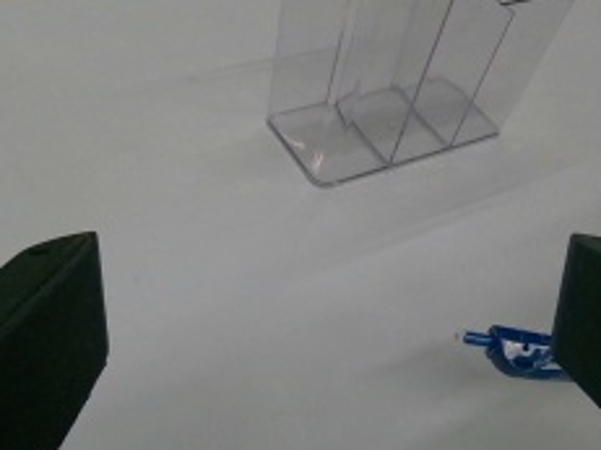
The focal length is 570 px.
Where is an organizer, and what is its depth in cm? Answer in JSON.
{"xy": [417, 27], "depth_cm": 22.3}
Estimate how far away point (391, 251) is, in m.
0.259
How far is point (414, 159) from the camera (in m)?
0.300
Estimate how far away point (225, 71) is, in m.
0.327
